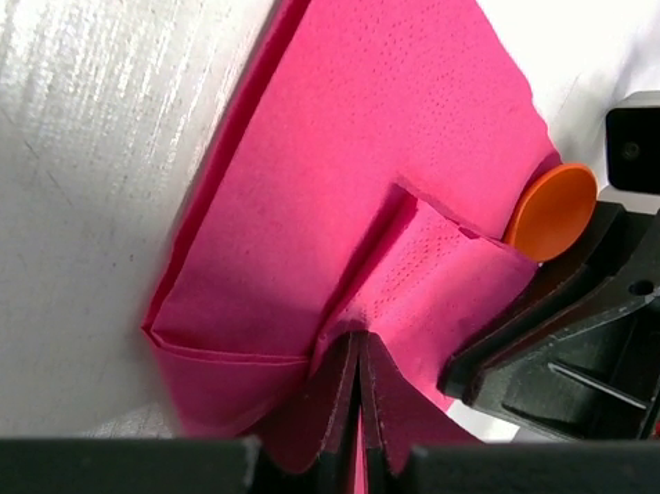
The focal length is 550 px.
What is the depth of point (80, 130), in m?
0.073
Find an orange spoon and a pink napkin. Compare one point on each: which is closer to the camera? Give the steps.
Orange spoon: pixel (555, 211), depth ~ 20.8 cm
Pink napkin: pixel (379, 145), depth ~ 11.9 cm
Depths: 11.9 < 20.8
Closer: pink napkin
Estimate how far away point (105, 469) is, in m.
0.036
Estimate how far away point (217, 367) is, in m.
0.107
